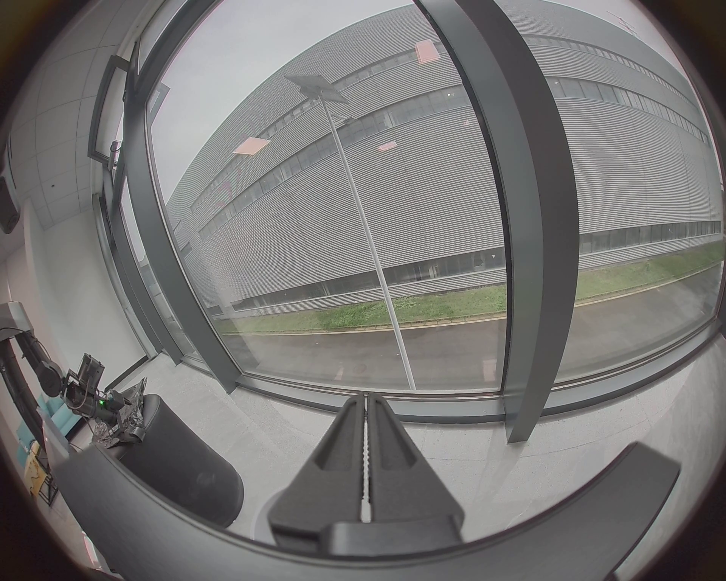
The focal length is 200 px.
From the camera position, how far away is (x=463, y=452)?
44.1cm

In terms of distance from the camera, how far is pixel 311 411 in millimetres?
774

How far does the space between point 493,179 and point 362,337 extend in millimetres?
559

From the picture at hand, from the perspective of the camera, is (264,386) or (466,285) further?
(264,386)

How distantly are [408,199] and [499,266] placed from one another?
0.861 ft

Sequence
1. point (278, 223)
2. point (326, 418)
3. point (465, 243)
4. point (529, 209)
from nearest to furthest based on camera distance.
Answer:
point (529, 209) → point (465, 243) → point (278, 223) → point (326, 418)

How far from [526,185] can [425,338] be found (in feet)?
1.477

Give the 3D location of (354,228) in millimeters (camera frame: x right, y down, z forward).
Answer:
(-19, -160, 483)

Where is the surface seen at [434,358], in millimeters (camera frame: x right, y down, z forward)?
(223, 206, 570)

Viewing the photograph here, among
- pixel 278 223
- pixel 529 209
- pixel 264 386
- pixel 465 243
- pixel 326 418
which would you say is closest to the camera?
pixel 529 209

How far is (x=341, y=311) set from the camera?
611 mm

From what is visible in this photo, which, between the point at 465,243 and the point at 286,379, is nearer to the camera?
the point at 465,243

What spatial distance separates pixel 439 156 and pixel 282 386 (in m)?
1.124

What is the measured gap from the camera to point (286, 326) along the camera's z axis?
738mm

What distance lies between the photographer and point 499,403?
1.631 feet

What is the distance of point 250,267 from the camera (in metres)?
0.674

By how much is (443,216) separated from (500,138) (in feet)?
0.648

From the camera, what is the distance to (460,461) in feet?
1.380

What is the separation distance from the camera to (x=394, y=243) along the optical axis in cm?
46.5

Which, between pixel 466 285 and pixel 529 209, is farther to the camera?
pixel 466 285

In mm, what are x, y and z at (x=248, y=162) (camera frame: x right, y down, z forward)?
(-359, -408, 495)

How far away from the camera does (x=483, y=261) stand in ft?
1.338

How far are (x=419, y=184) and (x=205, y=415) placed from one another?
1.526 m
